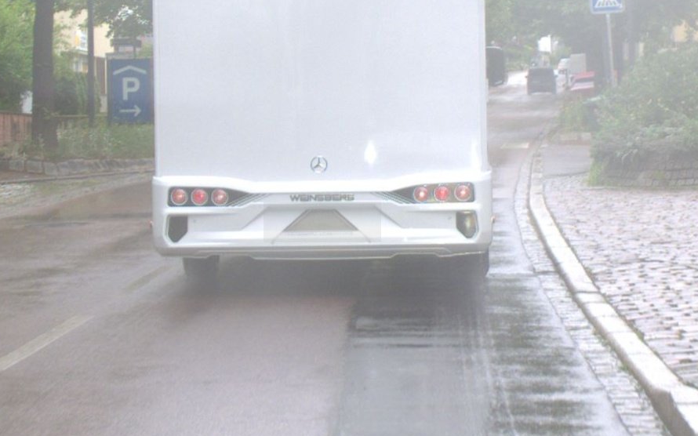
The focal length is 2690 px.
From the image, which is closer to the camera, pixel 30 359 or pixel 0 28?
pixel 30 359

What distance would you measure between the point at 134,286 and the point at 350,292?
156 centimetres

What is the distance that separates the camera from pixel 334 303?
16.8 m

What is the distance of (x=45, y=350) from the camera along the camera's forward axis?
46.5 feet

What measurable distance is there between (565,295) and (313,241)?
5.39 ft

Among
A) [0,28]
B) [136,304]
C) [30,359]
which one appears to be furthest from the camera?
[0,28]

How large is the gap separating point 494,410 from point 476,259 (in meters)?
0.97

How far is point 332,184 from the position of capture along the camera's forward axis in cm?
1723

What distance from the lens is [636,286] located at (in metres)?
17.5

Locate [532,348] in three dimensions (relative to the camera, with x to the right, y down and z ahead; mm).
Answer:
(1177, 833, 17316)

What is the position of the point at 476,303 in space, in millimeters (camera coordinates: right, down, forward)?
(810, 543, 17112)

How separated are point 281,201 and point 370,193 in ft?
1.89

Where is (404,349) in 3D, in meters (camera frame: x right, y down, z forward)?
(0.35, 0.83, 17.22)

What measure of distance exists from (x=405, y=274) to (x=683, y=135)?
14965 millimetres

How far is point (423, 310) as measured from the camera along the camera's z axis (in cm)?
1719

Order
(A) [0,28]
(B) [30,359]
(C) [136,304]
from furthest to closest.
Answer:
(A) [0,28] > (C) [136,304] > (B) [30,359]

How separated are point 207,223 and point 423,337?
1.57 metres

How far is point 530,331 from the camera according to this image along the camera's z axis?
17270mm

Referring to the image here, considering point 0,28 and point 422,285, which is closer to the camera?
point 422,285

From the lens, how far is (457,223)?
1724 centimetres

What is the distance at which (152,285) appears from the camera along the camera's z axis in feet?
58.8

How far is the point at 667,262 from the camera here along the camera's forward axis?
760 inches
